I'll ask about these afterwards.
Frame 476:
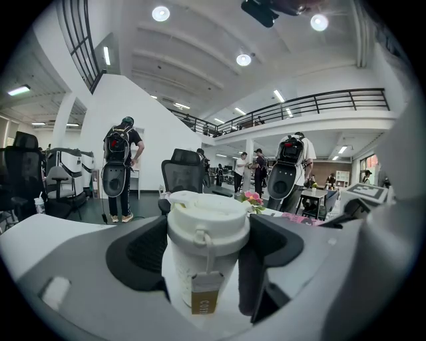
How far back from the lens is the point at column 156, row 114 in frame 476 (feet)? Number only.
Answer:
8.8
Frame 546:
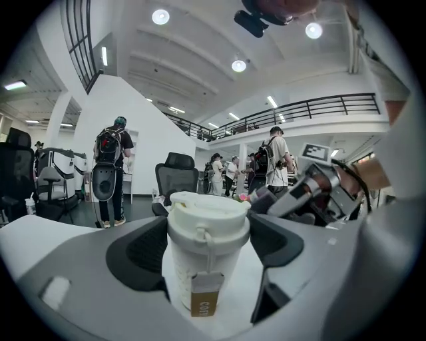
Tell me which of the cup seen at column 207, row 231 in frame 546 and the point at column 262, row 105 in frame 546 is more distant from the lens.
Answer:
point at column 262, row 105 in frame 546
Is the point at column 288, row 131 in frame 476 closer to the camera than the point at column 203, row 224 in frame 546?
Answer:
Nope
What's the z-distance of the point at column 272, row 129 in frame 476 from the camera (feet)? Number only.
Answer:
10.5
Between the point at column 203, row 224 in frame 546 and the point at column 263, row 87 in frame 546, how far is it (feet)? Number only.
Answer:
20.3
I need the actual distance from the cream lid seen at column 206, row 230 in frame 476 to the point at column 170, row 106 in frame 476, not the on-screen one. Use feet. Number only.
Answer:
29.0
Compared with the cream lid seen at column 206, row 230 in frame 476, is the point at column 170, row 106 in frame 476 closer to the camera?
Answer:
Nope
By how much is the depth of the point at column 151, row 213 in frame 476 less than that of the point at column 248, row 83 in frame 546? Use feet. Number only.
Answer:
8.4
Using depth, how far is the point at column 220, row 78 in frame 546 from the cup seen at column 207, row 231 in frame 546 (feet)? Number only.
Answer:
23.0
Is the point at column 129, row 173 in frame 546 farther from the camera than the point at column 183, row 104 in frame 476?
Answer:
Nope
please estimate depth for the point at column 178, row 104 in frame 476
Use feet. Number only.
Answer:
22.1
